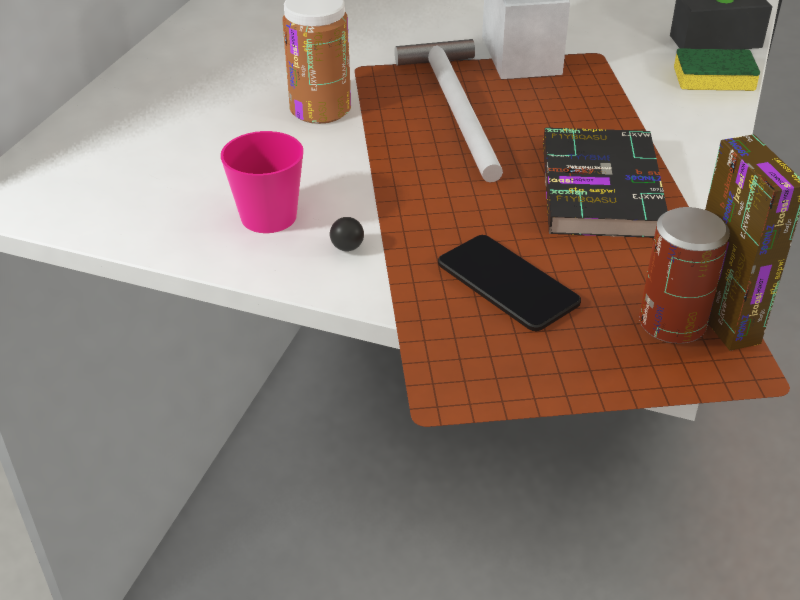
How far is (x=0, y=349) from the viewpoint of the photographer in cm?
136.6

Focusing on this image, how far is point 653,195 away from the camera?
3.834ft

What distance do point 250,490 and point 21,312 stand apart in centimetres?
77.6

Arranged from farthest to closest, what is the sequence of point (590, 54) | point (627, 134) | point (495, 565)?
1. point (495, 565)
2. point (590, 54)
3. point (627, 134)

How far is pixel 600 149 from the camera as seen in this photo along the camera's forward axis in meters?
1.243

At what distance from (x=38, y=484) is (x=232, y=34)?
719mm

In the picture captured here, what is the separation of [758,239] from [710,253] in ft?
0.141

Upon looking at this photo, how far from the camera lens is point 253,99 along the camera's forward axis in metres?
1.387

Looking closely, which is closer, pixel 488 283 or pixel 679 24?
pixel 488 283

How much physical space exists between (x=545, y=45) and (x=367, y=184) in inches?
13.90

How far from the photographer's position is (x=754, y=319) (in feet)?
3.239

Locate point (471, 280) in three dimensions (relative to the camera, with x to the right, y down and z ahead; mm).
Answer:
(74, -20, 1079)

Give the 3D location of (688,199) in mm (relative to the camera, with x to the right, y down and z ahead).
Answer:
(334, -116, 1205)

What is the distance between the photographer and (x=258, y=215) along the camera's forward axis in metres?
1.138

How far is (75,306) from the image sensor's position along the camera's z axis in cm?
151.0

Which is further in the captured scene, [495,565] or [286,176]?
[495,565]

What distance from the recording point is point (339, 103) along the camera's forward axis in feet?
4.345
